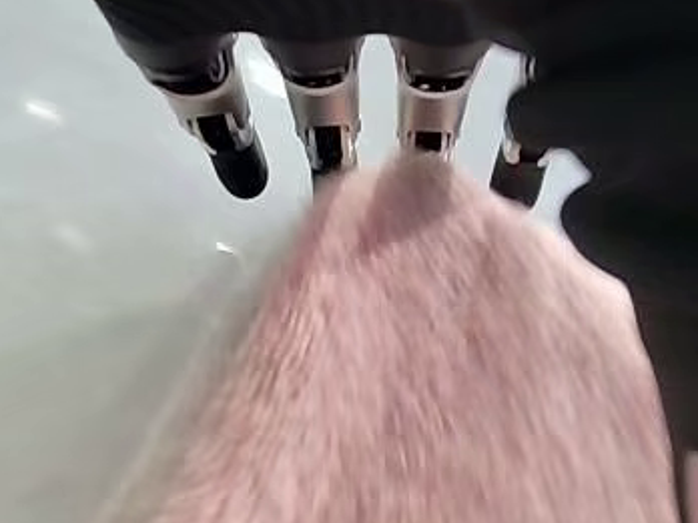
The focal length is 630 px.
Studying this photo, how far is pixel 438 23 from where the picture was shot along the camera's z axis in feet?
0.31

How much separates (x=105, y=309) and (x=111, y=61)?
8.6 centimetres

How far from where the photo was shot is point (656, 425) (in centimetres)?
15.9

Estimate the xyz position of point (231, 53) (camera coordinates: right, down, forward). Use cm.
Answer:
(-2.1, -3.8, 12.2)

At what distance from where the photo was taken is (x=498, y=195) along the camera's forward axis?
17.6 cm

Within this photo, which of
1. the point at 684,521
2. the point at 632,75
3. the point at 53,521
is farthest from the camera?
the point at 53,521

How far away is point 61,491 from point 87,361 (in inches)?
1.31

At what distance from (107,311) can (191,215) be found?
39mm

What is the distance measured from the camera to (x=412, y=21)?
9.4 centimetres

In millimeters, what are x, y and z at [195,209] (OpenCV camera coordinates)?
(-47, -16, 201)

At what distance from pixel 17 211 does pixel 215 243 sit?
5.3 centimetres

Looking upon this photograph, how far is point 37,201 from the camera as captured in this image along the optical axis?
187mm

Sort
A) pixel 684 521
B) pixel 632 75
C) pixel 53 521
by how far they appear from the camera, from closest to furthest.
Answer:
1. pixel 632 75
2. pixel 684 521
3. pixel 53 521

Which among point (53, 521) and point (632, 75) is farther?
point (53, 521)

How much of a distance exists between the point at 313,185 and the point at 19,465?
0.353ft

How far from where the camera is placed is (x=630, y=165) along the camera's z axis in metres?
0.06

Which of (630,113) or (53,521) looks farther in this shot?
(53,521)

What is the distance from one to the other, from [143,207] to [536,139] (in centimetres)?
14.8

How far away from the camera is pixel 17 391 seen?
0.16 m

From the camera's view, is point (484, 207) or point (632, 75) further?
point (484, 207)

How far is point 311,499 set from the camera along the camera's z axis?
15.7cm

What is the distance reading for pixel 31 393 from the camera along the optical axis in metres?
0.16

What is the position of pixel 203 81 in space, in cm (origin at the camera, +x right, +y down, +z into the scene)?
(-2.6, -3.2, 11.9)
